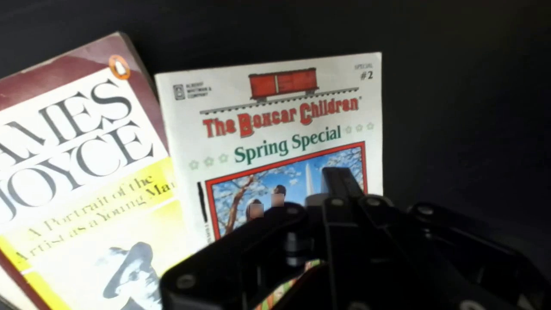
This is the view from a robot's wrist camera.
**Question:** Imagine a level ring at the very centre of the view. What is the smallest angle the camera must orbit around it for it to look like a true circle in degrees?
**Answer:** around 21 deg

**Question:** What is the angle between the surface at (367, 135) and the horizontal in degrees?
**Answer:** around 13 deg

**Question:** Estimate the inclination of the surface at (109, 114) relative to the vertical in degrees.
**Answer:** around 87 deg

